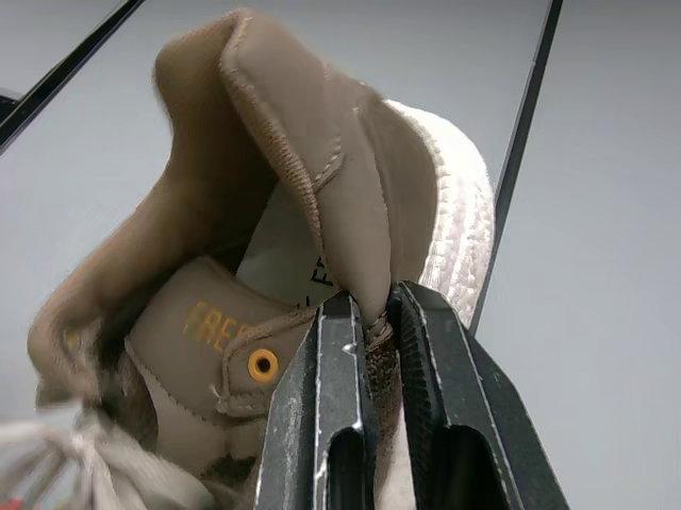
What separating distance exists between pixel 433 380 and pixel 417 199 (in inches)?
2.53

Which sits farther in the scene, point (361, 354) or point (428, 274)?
point (428, 274)

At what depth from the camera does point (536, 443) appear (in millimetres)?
60

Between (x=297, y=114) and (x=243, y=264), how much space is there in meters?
0.070

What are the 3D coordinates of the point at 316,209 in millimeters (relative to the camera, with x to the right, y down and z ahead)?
(-5, -11, 92)

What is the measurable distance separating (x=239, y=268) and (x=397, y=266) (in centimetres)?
6.2

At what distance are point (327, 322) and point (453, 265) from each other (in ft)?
0.185

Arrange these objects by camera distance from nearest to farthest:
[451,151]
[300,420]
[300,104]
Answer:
[300,420]
[300,104]
[451,151]

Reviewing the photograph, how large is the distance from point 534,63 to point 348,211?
100.5 centimetres

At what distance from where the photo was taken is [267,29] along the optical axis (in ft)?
0.296

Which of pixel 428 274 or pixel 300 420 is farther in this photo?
pixel 428 274

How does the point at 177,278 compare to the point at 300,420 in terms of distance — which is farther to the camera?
the point at 177,278

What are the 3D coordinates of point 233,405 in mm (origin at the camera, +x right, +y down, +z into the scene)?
(-30, 42, 117)

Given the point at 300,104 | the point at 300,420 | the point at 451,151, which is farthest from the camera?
the point at 451,151

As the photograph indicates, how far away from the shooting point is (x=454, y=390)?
6.6 centimetres

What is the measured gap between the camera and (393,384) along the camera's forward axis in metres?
0.098

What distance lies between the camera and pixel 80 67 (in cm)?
103.6

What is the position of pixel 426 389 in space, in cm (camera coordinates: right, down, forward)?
(1.4, 2.2, 6.8)

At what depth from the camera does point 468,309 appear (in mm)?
128

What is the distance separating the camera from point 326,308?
8.4 cm

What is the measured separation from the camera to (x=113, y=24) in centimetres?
110.4

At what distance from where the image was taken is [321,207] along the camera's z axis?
0.303 ft
